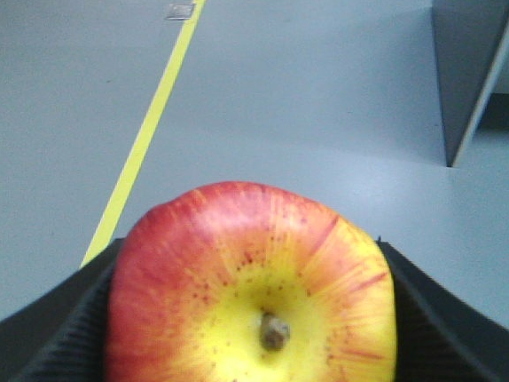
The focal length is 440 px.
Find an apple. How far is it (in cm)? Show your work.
Pixel: (246, 287)
Opposite edges: (111, 285), (392, 285)
Span in the image = 392 - 111 = 281 px
Real span: about 6.4 cm
Distance from the camera = focal length * real span / span in the image = 440 * 6.4 / 281 = 10.0 cm
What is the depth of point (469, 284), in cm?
108.6
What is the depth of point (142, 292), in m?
0.095
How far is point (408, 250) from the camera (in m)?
1.127
